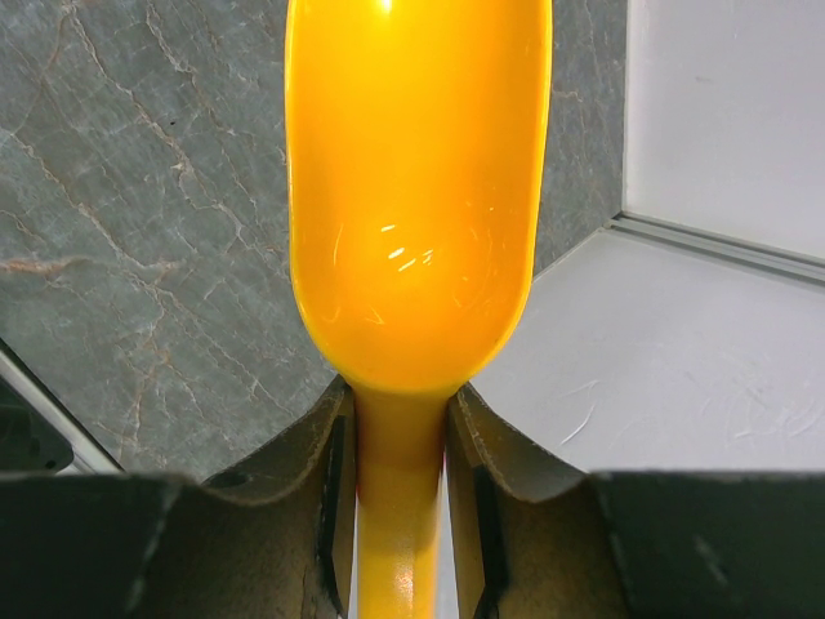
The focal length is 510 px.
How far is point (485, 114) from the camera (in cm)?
10.3
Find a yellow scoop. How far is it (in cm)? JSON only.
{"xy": [419, 192], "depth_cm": 10.6}
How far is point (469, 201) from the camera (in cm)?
10.8
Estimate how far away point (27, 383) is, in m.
0.34
